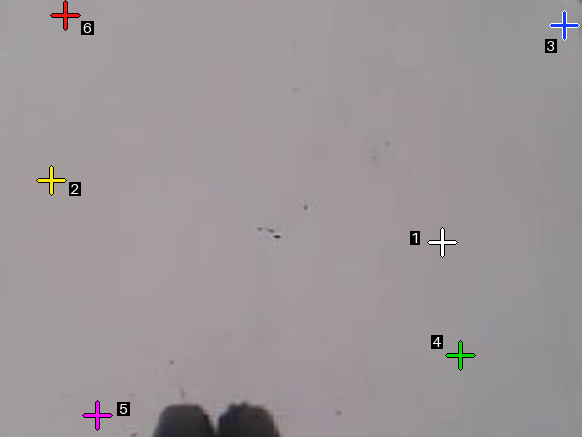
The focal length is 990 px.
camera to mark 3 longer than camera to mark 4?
Yes
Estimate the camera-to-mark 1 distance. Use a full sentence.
The estimated depth of mark 1 from the camera is 0.318 m.
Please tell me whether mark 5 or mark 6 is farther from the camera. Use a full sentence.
Between mark 5 and mark 6, the object deeper in the scene is mark 6.
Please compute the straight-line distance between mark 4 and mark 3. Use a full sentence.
A string stretched from mark 4 to mark 3 would measure 0.170 m.
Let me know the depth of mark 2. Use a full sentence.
Mark 2 lies at roughly 0.347 m from the camera.
